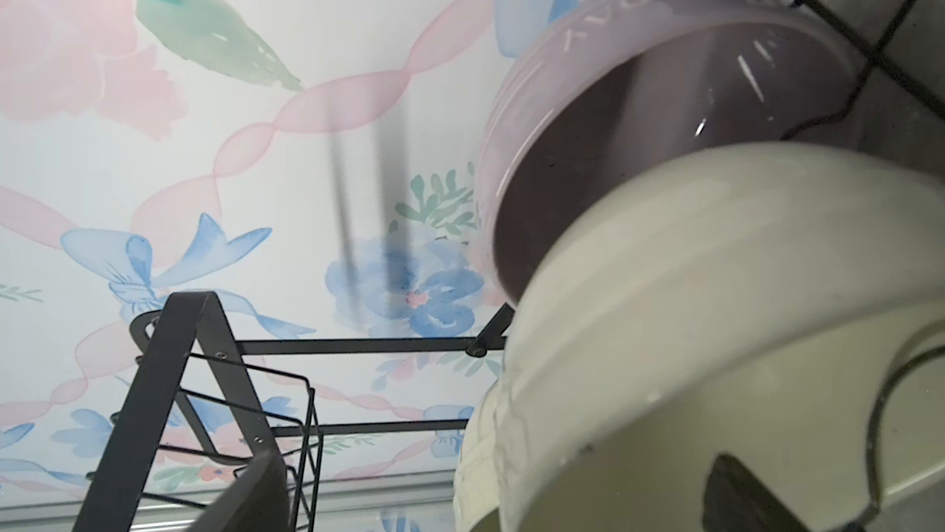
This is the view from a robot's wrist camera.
Input: what move, relative to the hand itself, reaches the bowl seen at (805,225)
In centimeters, please.
Output: 4.5 centimeters right / 4.8 centimeters up / 0.6 centimeters forward
